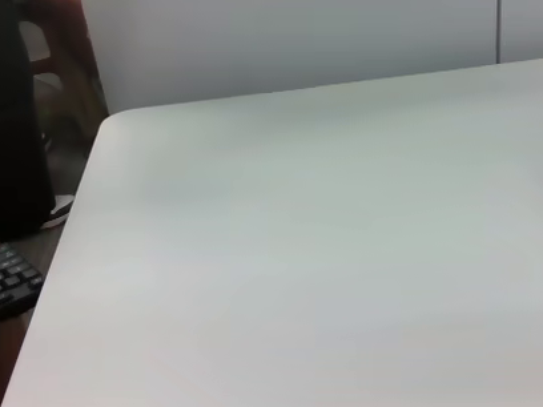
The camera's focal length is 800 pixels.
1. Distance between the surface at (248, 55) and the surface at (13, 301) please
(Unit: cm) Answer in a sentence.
The 3D distance between the surface at (248, 55) and the surface at (13, 301) comes to 33.2 centimetres.
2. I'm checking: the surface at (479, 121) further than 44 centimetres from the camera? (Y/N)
Y.
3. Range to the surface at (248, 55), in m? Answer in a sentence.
From the lens, the surface at (248, 55) is about 0.770 metres away.
